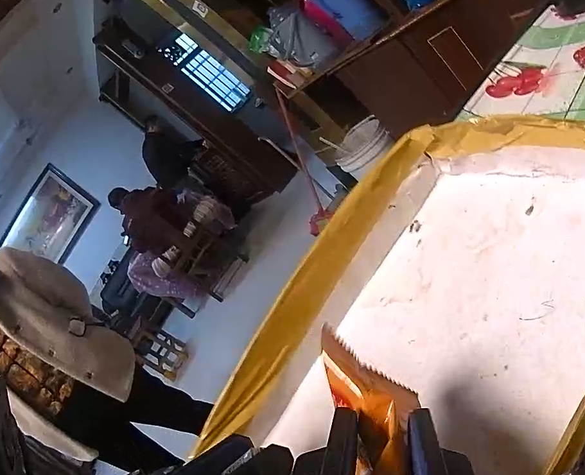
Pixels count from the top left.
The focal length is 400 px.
Of the spot at (377, 346) and the spot at (475, 29), nearest the camera position is the spot at (377, 346).
Looking at the spot at (258, 232) and the spot at (538, 154), the one further back is the spot at (258, 232).
From the viewpoint of this photo, the spot at (86, 227) is 455.5 centimeters away.
Between the spot at (552, 364) and the spot at (249, 184), the object deeper in the scene is the spot at (249, 184).
